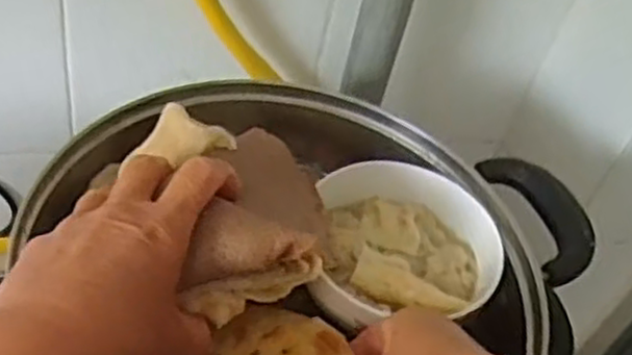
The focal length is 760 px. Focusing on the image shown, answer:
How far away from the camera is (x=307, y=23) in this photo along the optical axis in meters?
0.612

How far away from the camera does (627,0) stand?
596 millimetres

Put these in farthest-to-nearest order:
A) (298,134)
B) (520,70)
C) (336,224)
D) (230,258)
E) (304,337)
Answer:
(520,70) > (298,134) > (336,224) > (304,337) > (230,258)

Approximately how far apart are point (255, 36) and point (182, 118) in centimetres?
20.6

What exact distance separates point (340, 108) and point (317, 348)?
17.1 cm

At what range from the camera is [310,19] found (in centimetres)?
61.1

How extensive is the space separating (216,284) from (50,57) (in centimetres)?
30.6

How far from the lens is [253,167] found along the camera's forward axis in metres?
0.417

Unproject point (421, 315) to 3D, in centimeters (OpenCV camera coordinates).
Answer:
(4.7, 6.3, 35.4)

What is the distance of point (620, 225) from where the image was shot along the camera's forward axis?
71.1 centimetres

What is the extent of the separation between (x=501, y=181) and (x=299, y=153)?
14.1cm

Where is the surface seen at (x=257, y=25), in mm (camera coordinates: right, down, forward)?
(-46, -116, 595)

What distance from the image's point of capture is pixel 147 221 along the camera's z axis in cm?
32.1

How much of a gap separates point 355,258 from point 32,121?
328mm

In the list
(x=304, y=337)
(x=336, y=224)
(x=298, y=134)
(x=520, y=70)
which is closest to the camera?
(x=304, y=337)

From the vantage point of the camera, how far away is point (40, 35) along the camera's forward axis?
1.848 ft

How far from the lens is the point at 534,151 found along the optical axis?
2.356 ft

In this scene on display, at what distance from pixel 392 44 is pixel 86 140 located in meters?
0.229

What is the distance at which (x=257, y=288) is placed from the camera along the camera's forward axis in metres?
0.373

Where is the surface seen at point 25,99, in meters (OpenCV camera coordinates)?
(-0.238, -0.065, 0.605)

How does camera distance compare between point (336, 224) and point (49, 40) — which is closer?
point (336, 224)

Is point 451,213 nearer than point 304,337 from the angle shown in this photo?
No

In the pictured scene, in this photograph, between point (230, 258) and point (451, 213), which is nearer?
point (230, 258)
